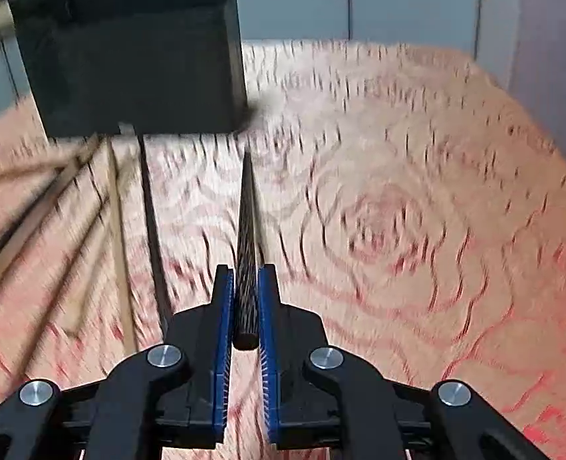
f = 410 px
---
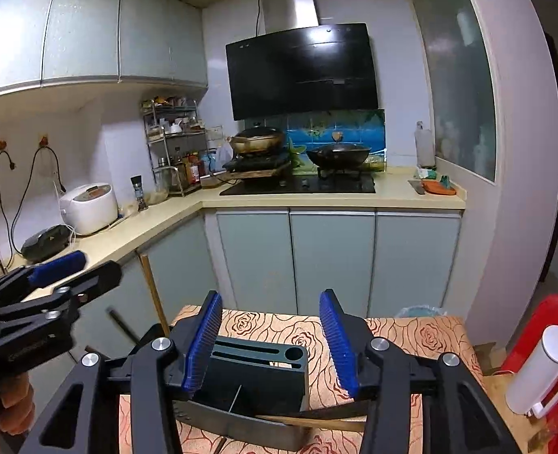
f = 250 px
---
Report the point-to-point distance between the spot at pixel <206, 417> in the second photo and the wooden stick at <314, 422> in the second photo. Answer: 16.3 cm or so.
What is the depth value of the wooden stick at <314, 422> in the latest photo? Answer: About 15.6 cm.
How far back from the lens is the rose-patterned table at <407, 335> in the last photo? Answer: It's roughly 40.9 cm from the lens.
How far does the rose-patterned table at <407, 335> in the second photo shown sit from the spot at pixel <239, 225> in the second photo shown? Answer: Roughly 89.1 cm in a straight line.
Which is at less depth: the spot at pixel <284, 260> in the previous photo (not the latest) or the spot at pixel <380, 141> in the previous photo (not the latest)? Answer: The spot at pixel <284, 260> in the previous photo (not the latest) is in front.
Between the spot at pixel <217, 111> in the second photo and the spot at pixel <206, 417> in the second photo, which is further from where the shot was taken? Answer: The spot at pixel <217, 111> in the second photo, by depth.
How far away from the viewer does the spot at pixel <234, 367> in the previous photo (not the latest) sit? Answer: Around 18.6 cm.
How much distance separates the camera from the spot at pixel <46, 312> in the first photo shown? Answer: The spot at pixel <46, 312> in the first photo shown sits about 20.5 cm away.
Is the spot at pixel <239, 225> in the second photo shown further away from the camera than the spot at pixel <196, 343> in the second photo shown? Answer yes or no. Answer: yes
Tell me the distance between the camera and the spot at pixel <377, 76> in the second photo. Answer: Roughly 116.2 cm.
